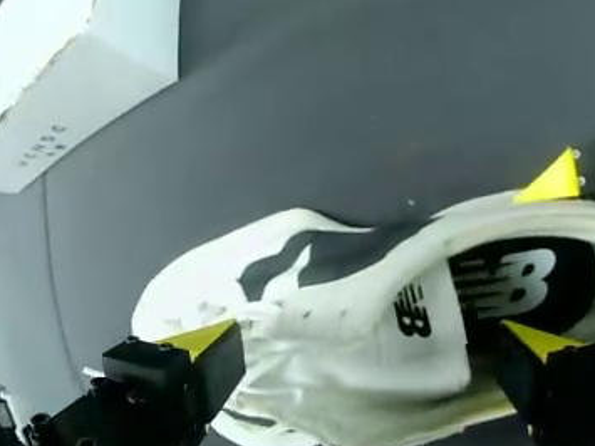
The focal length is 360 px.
**Question:** Kindly provide the distance between the dark insole at (505, 285) and the point at (181, 94). No need to be exact. Spell it out.
**Answer:** ten inches

**Question:** I want to know how far the dark insole at (505, 285) is from the camera. No need to be exact. Spell it out.
**Answer:** five inches

**Question:** Please estimate how far the point at (406, 267) lies from the point at (191, 272). No need to be exact. Spell it out.
**Answer:** five inches

**Question:** Distance from camera: which is greater, the point at (191, 272) or the point at (171, 403)?
**Answer:** the point at (191, 272)

**Question:** Which sits in front relative to the camera, the point at (488, 185) or the point at (103, 205)?
**Answer:** the point at (488, 185)

